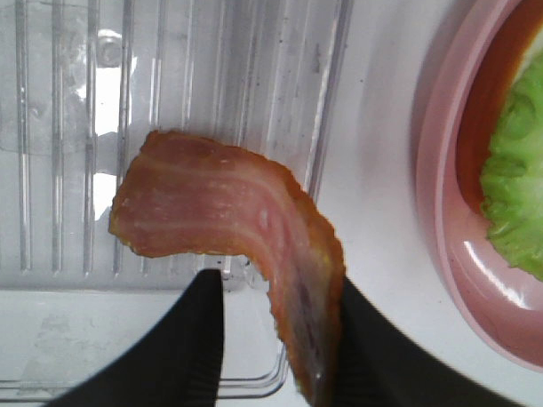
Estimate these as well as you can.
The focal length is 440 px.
<question>Is the gap between the camera and the surface at <275, 274> smaller than 2 in?</question>
<answer>no</answer>
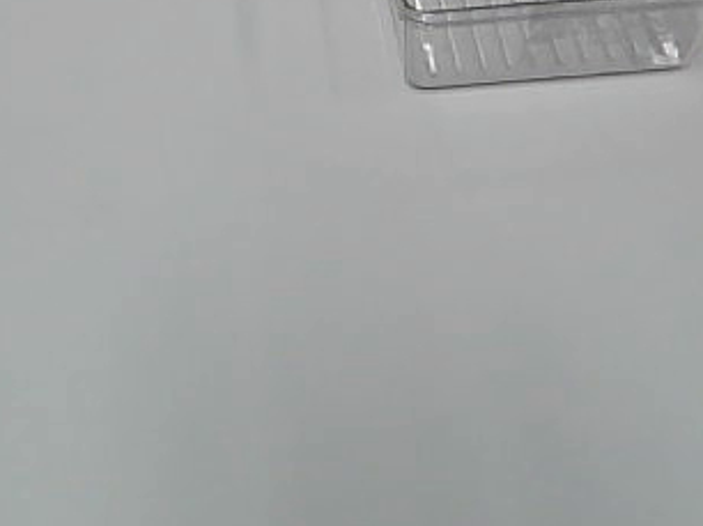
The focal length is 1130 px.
<question>Is the gap between the camera and the surface at <442, 272> smaller than 9.5 in?</question>
<answer>no</answer>
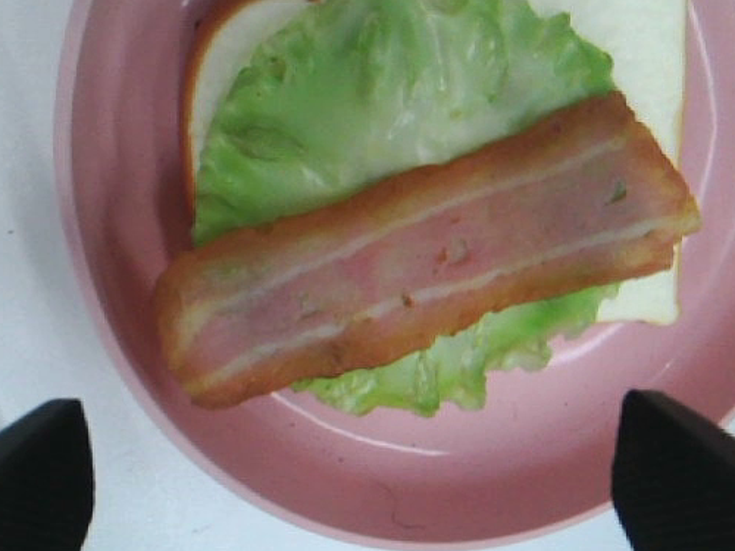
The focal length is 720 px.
<question>Is the gap between the camera and the surface at <113, 19> smaller than 3.5 in?</question>
<answer>no</answer>
